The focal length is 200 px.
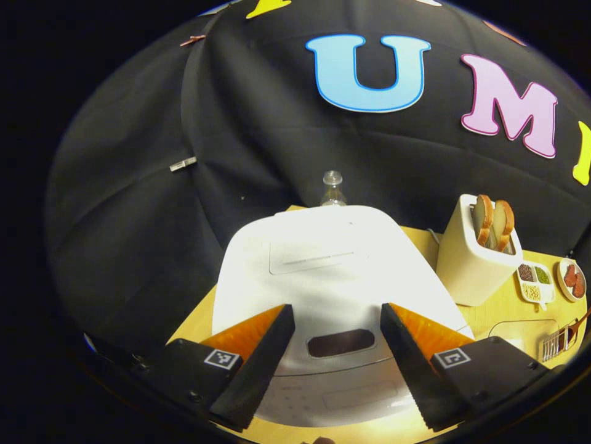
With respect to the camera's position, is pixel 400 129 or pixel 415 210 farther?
pixel 415 210

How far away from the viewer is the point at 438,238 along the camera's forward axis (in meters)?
0.437

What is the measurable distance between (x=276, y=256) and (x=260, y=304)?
0.069 metres

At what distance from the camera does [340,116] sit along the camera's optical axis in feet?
1.389

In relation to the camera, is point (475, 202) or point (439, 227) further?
point (439, 227)

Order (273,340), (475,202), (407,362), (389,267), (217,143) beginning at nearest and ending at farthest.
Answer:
(407,362) → (273,340) → (389,267) → (475,202) → (217,143)

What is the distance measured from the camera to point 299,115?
46.2 centimetres

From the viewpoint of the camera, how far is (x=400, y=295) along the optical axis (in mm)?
149

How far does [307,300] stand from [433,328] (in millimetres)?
114

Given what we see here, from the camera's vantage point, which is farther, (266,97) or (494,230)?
(266,97)

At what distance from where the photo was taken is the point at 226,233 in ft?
2.612

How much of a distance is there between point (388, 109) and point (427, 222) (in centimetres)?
38.2

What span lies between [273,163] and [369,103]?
1.112 ft

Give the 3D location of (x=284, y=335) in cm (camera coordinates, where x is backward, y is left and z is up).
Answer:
(-12.2, 1.2, -9.2)

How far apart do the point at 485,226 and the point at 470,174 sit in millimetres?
263

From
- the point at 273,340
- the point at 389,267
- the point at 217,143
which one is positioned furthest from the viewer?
the point at 217,143

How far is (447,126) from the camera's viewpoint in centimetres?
31.5

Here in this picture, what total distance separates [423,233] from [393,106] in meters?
0.393

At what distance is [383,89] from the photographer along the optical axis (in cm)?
33.6

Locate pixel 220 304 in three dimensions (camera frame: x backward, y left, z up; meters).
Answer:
(-0.177, 0.082, -0.095)

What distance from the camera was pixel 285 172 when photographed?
58.5 cm

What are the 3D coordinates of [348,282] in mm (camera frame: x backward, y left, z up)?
(-175, -49, -66)

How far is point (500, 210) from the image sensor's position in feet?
0.631
